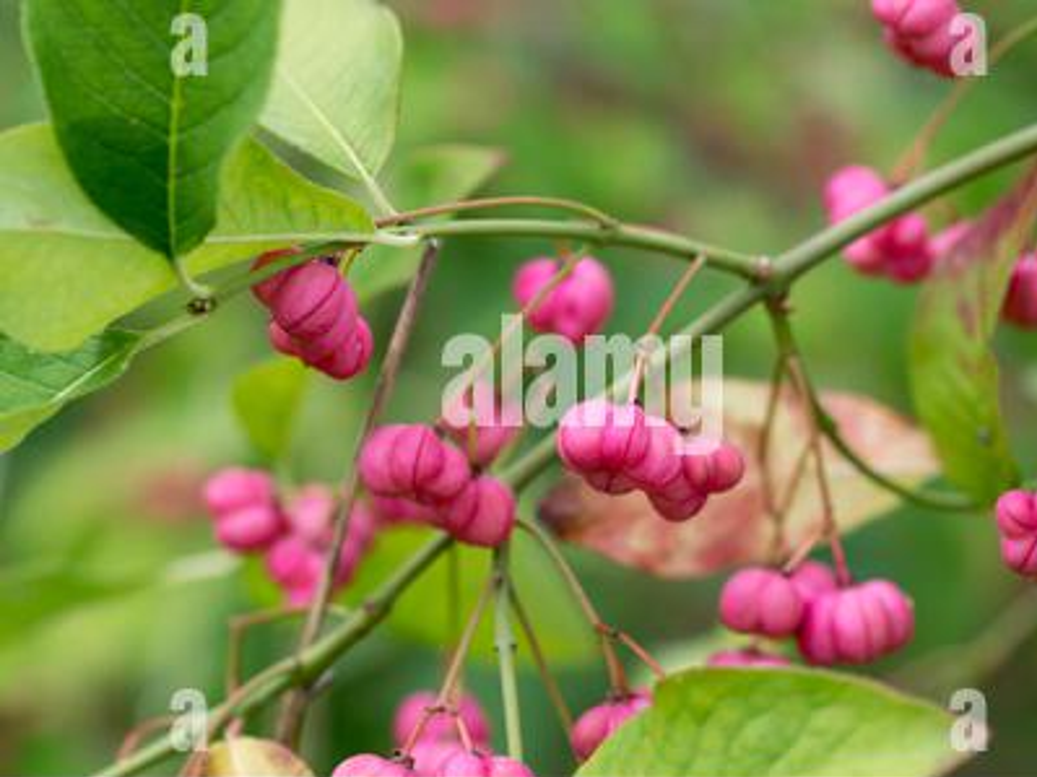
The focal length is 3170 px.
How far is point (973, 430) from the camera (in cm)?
36.4
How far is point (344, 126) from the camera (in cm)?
32.6
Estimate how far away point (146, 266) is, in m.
0.289
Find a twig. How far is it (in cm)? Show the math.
Location: (357, 482)
Endpoints: (284, 741), (430, 242)
Size in the image = √((430 − 284)² + (741 − 242)²) = 520 px
True size ≈ 5.7 cm
Distance from the camera = focal length × true size / size in the image = 3170 × 5.7 / 520 = 34.7 cm
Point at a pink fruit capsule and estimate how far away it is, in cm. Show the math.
Location: (856, 624)
Endpoints: (799, 643), (910, 606)
Size in the image = √((910 − 799)² + (643 − 606)²) = 117 px
True size ≈ 1.3 cm
Distance from the camera = focal length × true size / size in the image = 3170 × 1.3 / 117 = 35.2 cm
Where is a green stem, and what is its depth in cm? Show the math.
Location: (508, 653)
Endpoints: (500, 549), (515, 757)
Size in the image = √((515 − 500)² + (757 − 549)²) = 209 px
True size ≈ 2.2 cm
Distance from the camera = focal length × true size / size in the image = 3170 × 2.2 / 209 = 33.4 cm
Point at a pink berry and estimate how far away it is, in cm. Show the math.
Location: (315, 318)
Endpoints: (263, 258), (362, 370)
Size in the image = √((362 − 263)² + (370 − 258)²) = 149 px
True size ≈ 1.4 cm
Distance from the camera = focal length × true size / size in the image = 3170 × 1.4 / 149 = 29.8 cm
